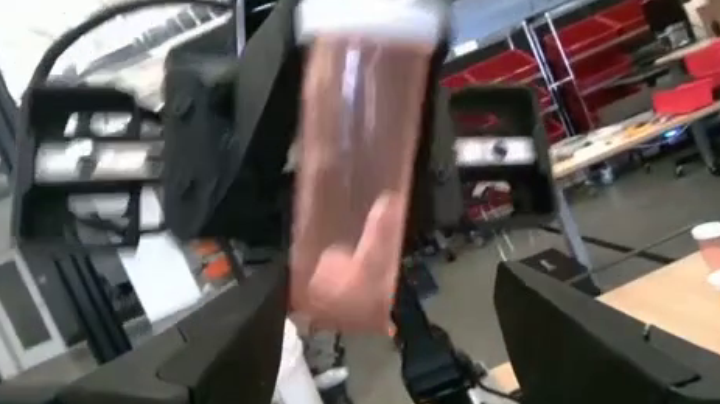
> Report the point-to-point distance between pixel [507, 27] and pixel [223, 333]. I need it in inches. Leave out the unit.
203.9
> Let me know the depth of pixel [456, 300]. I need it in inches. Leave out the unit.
137.7
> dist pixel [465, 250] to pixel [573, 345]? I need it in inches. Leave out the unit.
176.8
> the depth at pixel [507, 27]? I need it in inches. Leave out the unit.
187.6
